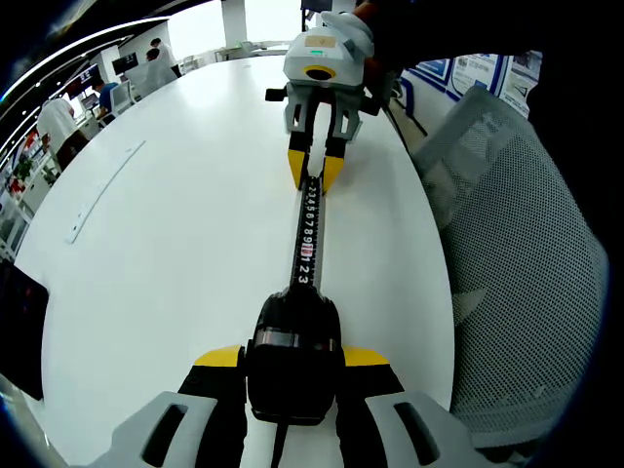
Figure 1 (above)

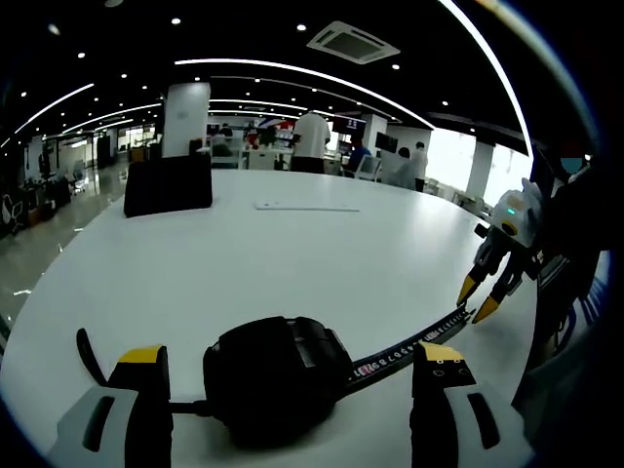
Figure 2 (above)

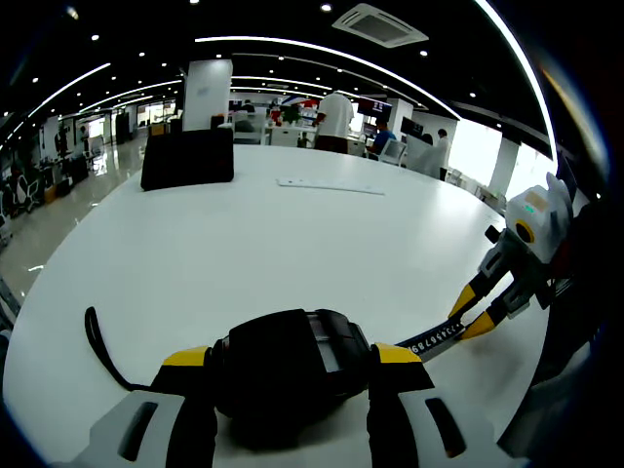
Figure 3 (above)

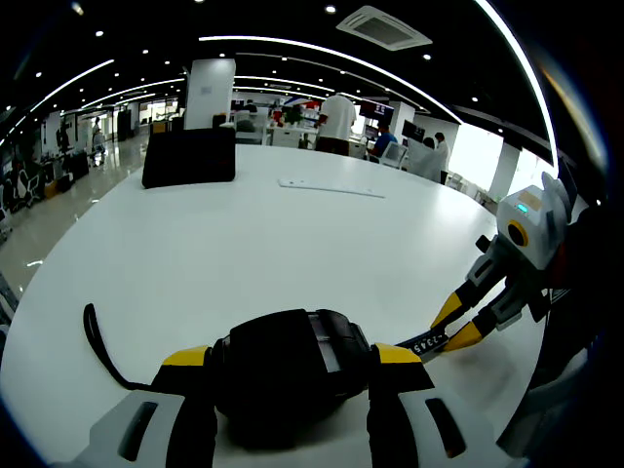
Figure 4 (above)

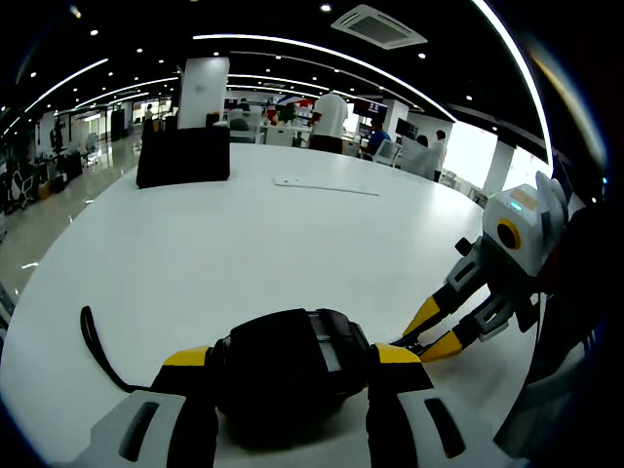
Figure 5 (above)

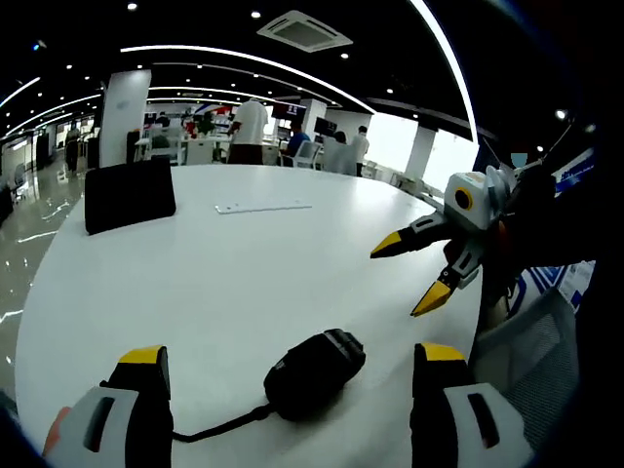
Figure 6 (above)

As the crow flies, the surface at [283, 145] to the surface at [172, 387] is 146.0 in.
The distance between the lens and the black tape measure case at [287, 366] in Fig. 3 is 2.6 in.
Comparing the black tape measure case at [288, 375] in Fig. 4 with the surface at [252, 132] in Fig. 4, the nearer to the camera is the black tape measure case at [288, 375] in Fig. 4.
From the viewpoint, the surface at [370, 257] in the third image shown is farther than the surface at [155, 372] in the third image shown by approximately 6.6 in.
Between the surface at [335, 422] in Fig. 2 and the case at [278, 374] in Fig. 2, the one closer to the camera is the case at [278, 374] in Fig. 2.
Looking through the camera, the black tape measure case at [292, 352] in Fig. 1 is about 3.1 in away.
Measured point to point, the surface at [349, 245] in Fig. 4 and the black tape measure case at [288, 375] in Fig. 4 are 9.8 in apart.
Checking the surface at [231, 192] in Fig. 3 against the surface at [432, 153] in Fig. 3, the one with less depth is the surface at [231, 192] in Fig. 3.
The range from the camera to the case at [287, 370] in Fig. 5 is 2.8 in.
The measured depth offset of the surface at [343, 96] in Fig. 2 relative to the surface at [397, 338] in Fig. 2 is 149.3 in.
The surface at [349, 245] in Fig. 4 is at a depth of 11.9 in.
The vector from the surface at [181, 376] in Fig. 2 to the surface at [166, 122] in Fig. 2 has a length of 213.2 in.
